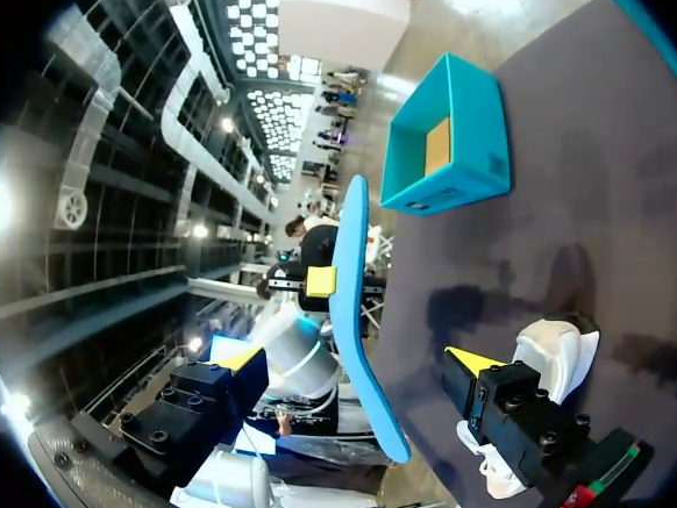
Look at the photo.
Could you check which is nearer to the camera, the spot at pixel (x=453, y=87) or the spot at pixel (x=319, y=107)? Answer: spot at pixel (x=453, y=87)
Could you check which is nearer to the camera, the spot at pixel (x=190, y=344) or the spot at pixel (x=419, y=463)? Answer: spot at pixel (x=419, y=463)
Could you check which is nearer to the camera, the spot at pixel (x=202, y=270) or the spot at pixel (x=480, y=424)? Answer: spot at pixel (x=480, y=424)
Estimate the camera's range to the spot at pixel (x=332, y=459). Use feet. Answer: 6.2
